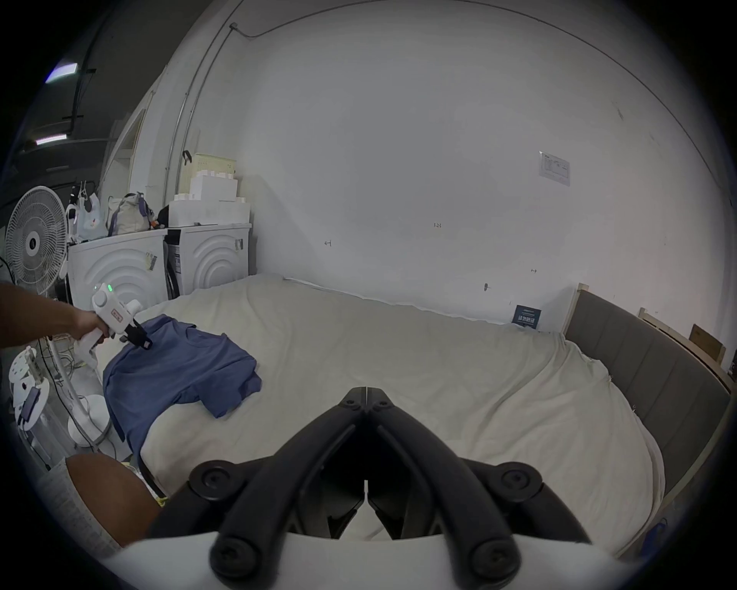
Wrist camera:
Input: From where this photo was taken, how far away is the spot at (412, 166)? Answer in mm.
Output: It's 1066 mm away.
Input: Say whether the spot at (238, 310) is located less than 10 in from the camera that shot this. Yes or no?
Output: no
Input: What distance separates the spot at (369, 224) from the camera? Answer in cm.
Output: Roughly 122.4 cm from the viewpoint.
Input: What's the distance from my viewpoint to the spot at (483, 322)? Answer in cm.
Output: Maybe 103.5 cm.
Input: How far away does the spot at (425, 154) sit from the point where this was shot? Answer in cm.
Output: Estimated at 102.8 cm.
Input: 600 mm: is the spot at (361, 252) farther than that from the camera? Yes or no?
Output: yes
